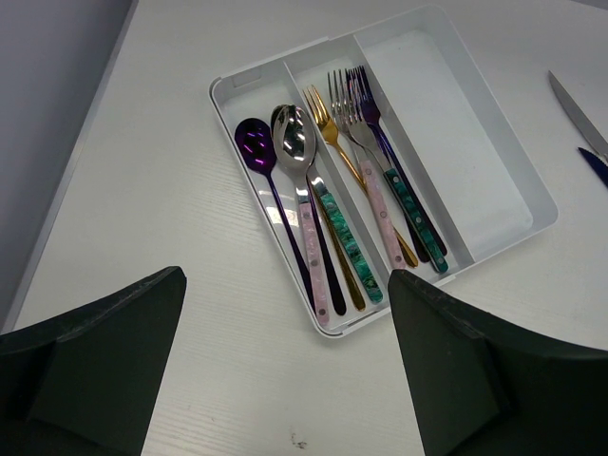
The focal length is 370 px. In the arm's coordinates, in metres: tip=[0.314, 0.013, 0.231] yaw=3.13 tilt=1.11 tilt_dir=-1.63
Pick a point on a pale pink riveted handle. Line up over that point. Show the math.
Pale pink riveted handle: pixel (374, 195)
Going straight down, the gripper lands at: (275, 301)
Gap right in the picture ≈ 0.097 m
Gap up in the picture ≈ 0.104 m
Picture right, in the arm's axes = (cos(yaw), sin(yaw)) = (cos(3.13), sin(3.13)) = (-1.000, 0.012)
Picture up, in the arm's axes = (-sin(yaw), cos(yaw)) = (-0.012, -1.000)
Move = gap right * picture right + gap up * picture up = 0.097 * (-1.000, 0.012) + 0.104 * (-0.012, -1.000) = (-0.098, -0.103) m
Target = tip + move = (0.314, 0.013) + (-0.098, -0.103) = (0.216, -0.090) m
Length of the move = sqrt((-0.098)^2 + (-0.103)^2) = 0.142 m
Lined up already (within 0.02 m)? 0.142 >= 0.02, so no
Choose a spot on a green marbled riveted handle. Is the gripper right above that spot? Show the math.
Green marbled riveted handle: pixel (336, 218)
Going straight down, the gripper lands at: (275, 301)
Gap right in the picture ≈ 0.057 m
Gap up in the picture ≈ 0.078 m
Picture right, in the arm's axes = (cos(yaw), sin(yaw)) = (cos(3.13), sin(3.13)) = (-1.000, 0.012)
Picture up, in the arm's axes = (-sin(yaw), cos(yaw)) = (-0.012, -1.000)
Move = gap right * picture right + gap up * picture up = 0.057 * (-1.000, 0.012) + 0.078 * (-0.012, -1.000) = (-0.058, -0.077) m
Target = tip + move = (0.314, 0.013) + (-0.058, -0.077) = (0.256, -0.064) m
Length of the move = sqrt((-0.058)^2 + (-0.077)^2) = 0.096 m
Lined up (within 0.02 m)? 0.096 >= 0.02, so no
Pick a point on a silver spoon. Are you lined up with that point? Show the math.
Silver spoon: pixel (294, 156)
Going straight down, the gripper lands at: (275, 301)
Gap right in the picture ≈ 0.016 m
Gap up in the picture ≈ 0.136 m
Picture right, in the arm's axes = (cos(yaw), sin(yaw)) = (cos(3.13), sin(3.13)) = (-1.000, 0.012)
Picture up, in the arm's axes = (-sin(yaw), cos(yaw)) = (-0.012, -1.000)
Move = gap right * picture right + gap up * picture up = 0.016 * (-1.000, 0.012) + 0.136 * (-0.012, -1.000) = (-0.018, -0.136) m
Target = tip + move = (0.314, 0.013) + (-0.018, -0.136) = (0.296, -0.123) m
Length of the move = sqrt((-0.018)^2 + (-0.136)^2) = 0.137 m
Lined up (within 0.02 m)? 0.137 >= 0.02, so no
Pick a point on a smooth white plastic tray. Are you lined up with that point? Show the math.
Smooth white plastic tray: pixel (482, 192)
Going straight down, the gripper lands at: (275, 301)
Gap right in the picture ≈ 0.216 m
Gap up in the picture ≈ 0.114 m
Picture right, in the arm's axes = (cos(yaw), sin(yaw)) = (cos(3.13), sin(3.13)) = (-1.000, 0.012)
Picture up, in the arm's axes = (-sin(yaw), cos(yaw)) = (-0.012, -1.000)
Move = gap right * picture right + gap up * picture up = 0.216 * (-1.000, 0.012) + 0.114 * (-0.012, -1.000) = (-0.217, -0.111) m
Target = tip + move = (0.314, 0.013) + (-0.217, -0.111) = (0.097, -0.098) m
Length of the move = sqrt((-0.217)^2 + (-0.111)^2) = 0.244 m
Lined up (within 0.02 m)? 0.244 >= 0.02, so no
